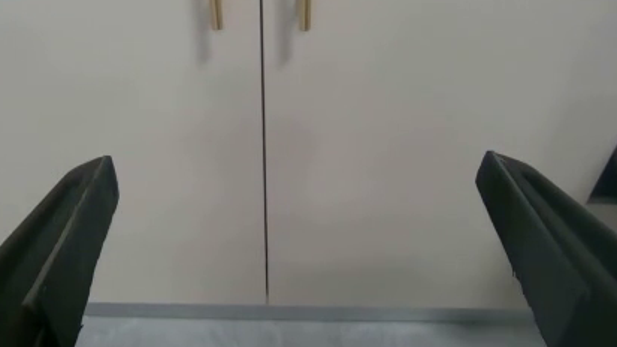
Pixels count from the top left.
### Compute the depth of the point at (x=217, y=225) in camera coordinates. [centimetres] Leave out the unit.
65.1

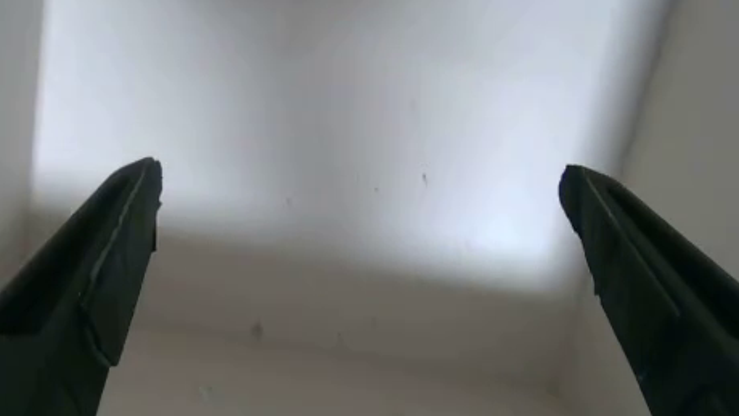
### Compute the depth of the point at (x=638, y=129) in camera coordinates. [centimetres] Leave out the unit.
28.8

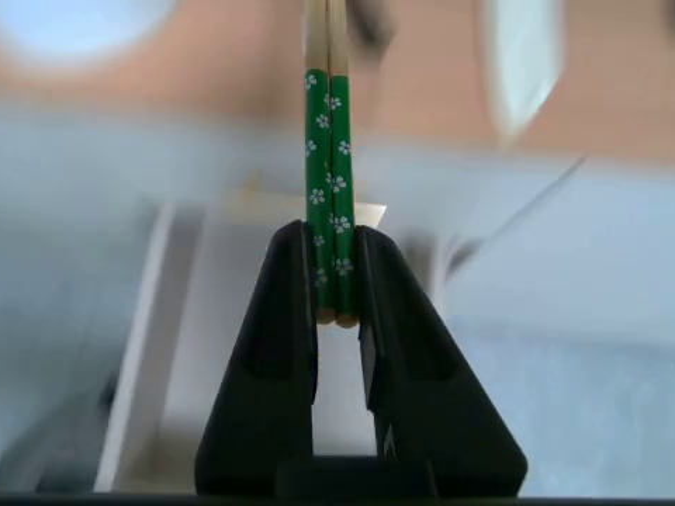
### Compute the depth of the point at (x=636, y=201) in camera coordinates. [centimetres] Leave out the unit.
44.0

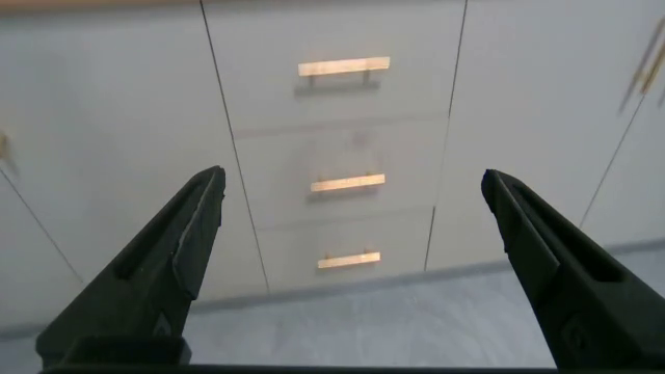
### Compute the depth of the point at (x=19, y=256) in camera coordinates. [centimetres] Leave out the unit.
72.9

